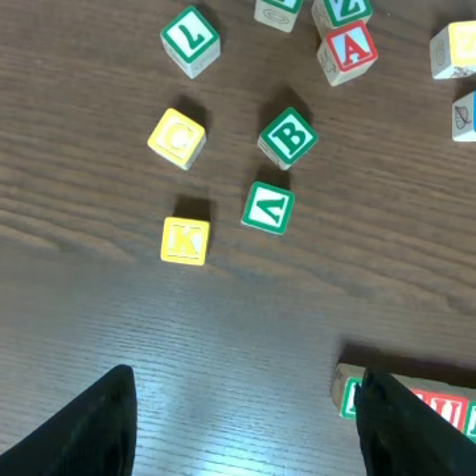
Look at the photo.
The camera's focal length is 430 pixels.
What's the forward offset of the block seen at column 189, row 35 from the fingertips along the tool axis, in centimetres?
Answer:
Approximately 25.1 centimetres
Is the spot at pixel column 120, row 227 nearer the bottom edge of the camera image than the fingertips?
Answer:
No
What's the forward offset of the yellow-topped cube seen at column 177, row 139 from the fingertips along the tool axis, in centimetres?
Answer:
Approximately 22.1 centimetres
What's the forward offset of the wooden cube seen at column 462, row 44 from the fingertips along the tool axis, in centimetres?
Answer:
Approximately 25.6 centimetres
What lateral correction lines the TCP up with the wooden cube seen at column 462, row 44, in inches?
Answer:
6.0 inches to the right
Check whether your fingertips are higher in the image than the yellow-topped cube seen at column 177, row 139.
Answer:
No
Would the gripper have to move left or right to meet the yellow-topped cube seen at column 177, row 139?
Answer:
Left
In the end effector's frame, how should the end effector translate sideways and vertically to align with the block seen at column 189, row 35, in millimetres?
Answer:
36 millimetres to the left and 68 millimetres up
